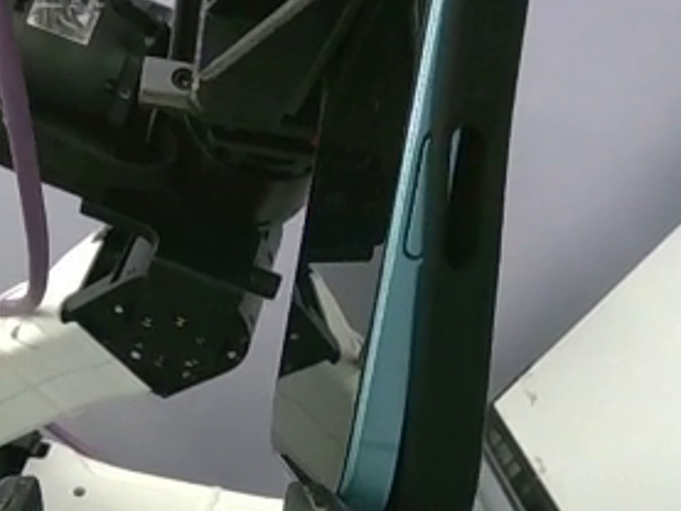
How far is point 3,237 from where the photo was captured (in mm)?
698

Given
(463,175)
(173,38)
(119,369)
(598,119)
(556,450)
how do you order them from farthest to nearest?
1. (598,119)
2. (556,450)
3. (119,369)
4. (173,38)
5. (463,175)

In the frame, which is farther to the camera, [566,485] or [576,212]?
[576,212]

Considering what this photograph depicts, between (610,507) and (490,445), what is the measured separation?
14.0 centimetres

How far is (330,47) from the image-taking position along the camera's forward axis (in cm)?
20.0

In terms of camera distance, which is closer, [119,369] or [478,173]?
[478,173]

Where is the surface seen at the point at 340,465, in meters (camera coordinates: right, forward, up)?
(0.000, 0.153, -0.033)

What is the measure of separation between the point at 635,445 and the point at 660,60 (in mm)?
289

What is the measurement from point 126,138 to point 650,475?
0.423 metres

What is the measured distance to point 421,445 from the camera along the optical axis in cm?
14.4

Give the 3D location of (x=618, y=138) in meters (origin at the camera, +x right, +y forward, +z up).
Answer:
(0.202, 0.776, 0.084)

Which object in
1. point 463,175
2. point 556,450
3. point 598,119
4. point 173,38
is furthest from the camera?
point 598,119

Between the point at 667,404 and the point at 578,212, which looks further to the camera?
the point at 578,212

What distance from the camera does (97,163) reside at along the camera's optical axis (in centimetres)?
33.6

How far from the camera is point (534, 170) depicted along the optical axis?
2.543ft

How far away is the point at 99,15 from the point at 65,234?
1.381ft

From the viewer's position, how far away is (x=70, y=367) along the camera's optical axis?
1.321 feet

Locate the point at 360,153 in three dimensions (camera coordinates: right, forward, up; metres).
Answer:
(0.003, 0.200, 0.020)

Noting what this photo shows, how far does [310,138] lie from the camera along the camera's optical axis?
236 mm

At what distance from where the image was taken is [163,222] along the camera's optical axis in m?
0.347

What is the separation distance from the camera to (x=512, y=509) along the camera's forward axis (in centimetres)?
68.6

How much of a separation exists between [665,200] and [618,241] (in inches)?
1.77

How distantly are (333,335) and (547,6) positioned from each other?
604 millimetres
